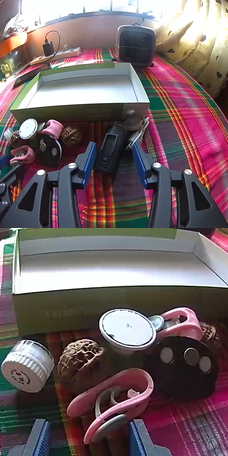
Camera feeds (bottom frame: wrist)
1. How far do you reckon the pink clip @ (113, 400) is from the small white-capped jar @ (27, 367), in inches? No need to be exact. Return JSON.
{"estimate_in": 2}
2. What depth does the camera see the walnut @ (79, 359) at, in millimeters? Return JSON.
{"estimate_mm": 129}
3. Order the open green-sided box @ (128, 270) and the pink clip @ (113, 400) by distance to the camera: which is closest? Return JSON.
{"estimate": "pink clip"}
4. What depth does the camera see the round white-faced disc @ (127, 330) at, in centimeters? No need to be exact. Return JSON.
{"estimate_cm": 14}
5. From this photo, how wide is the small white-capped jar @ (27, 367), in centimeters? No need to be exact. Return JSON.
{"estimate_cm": 3}
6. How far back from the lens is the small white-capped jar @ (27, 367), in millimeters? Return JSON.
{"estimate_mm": 126}
